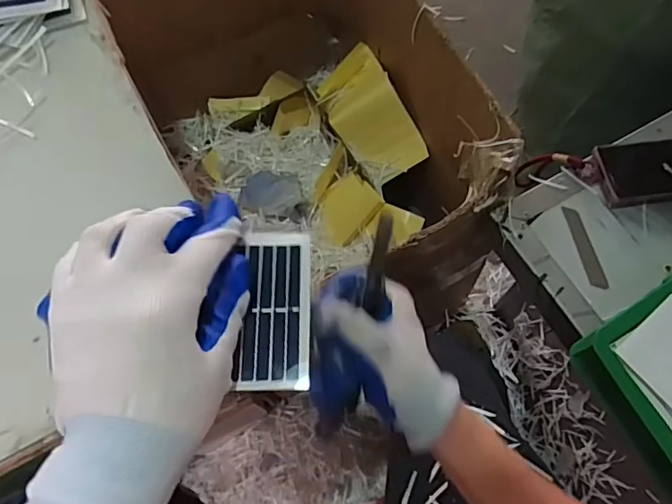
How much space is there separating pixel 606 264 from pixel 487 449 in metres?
0.331

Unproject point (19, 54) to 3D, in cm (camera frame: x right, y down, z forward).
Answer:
(-21.5, -13.5, 37.1)

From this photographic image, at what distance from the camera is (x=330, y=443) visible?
0.905m

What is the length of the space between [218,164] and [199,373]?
67.2 cm

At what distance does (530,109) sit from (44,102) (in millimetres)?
908

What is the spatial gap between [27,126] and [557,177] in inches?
21.23

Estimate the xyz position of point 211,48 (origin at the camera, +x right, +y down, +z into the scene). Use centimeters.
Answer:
(-21.6, -35.4, 92.5)

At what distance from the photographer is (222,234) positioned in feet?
0.934

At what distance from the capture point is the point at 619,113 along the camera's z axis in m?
0.847

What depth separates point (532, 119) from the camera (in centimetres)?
103.9

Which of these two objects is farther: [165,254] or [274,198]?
[274,198]

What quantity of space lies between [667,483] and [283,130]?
748mm

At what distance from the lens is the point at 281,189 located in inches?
32.79

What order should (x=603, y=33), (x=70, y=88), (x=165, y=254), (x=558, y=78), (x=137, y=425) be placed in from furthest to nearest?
(x=558, y=78) → (x=603, y=33) → (x=70, y=88) → (x=165, y=254) → (x=137, y=425)

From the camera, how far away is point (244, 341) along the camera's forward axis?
0.961 ft

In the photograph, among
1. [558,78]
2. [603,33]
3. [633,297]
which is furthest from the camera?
[558,78]

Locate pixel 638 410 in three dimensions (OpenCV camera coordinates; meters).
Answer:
(0.269, 0.141, 0.447)

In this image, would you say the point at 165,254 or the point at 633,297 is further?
the point at 633,297

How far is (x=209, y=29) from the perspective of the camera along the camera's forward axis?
0.873 meters

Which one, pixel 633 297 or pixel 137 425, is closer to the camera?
pixel 137 425

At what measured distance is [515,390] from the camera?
1.013m

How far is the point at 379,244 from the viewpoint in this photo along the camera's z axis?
1.072 ft

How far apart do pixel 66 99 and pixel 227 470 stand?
783 millimetres
